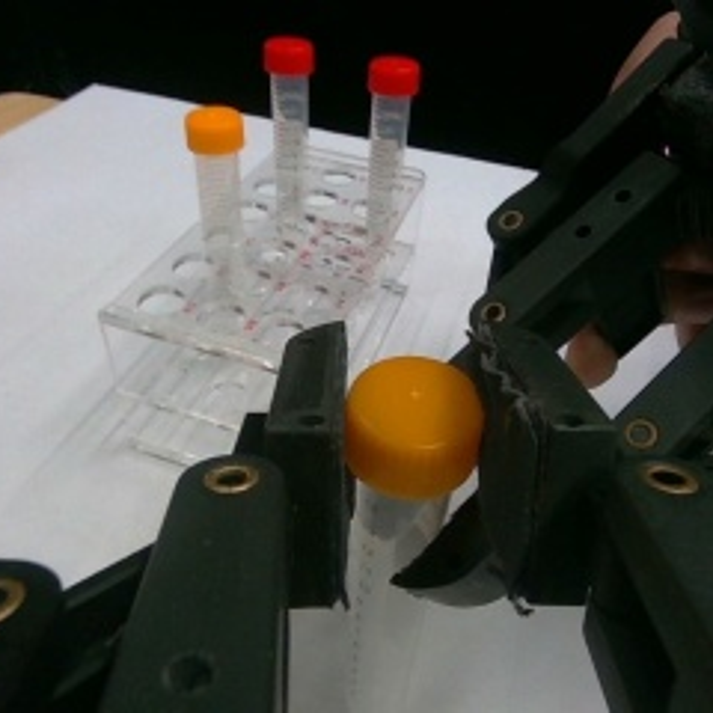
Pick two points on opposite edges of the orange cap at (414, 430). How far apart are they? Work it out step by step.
Actual size ≈ 1.9 cm
Opposite edges: (414, 357), (414, 497)
Size in the image = 497 - 357 = 140 px
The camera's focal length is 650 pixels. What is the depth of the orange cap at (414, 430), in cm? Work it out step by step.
Depth = focal length × actual size / size in the image = 650 × 1.9 / 140 = 8.8 cm
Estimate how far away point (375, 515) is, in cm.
9.7
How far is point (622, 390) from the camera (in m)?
0.313
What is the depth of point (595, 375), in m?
0.158
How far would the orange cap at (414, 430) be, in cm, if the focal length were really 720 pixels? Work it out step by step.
Depth = focal length × actual size / size in the image = 720 × 1.9 / 140 = 9.8 cm
